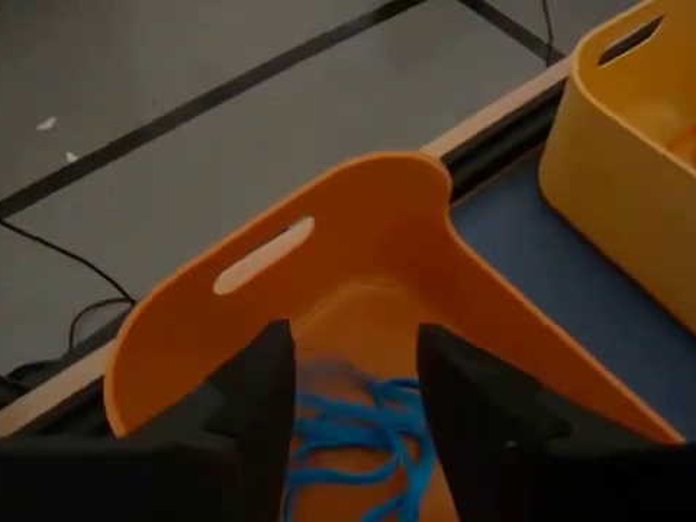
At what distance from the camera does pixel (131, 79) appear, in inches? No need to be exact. 60 in
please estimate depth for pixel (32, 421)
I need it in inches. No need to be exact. 8 in
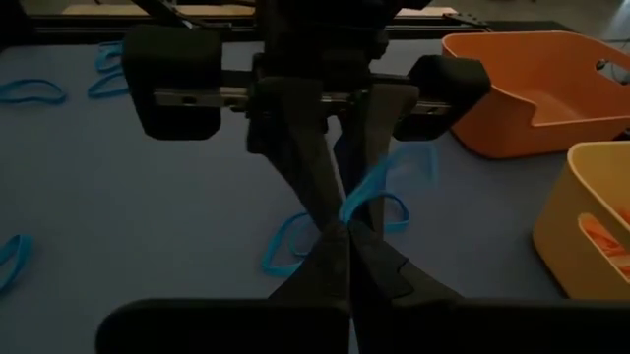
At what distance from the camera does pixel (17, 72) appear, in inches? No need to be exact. 16 in
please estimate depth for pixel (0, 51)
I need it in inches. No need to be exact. 17 in
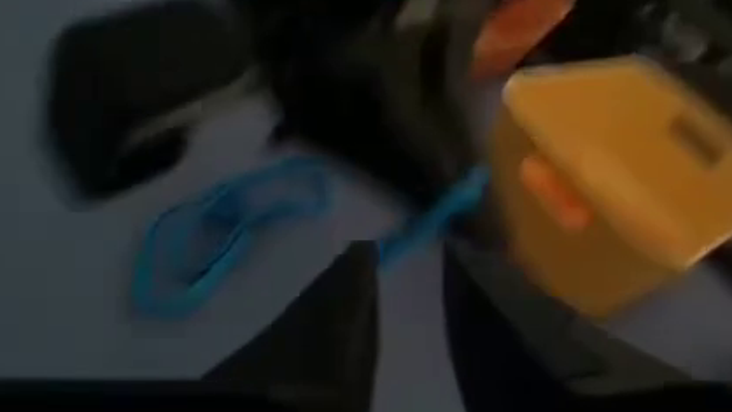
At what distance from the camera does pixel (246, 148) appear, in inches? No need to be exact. 13 in
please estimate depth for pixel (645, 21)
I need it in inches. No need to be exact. 92 in
